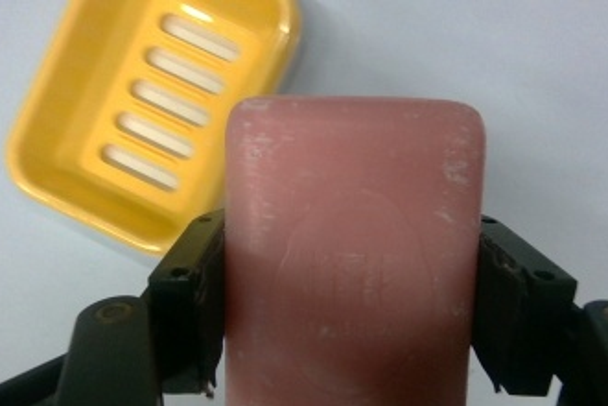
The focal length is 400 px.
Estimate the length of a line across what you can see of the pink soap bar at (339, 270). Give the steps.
True size ~ 4.6 cm
Edges: (227, 270), (474, 270)
Size in pixels = 474 - 227 = 247 px
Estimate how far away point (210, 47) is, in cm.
19.3
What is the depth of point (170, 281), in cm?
6.8
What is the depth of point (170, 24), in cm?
19.1
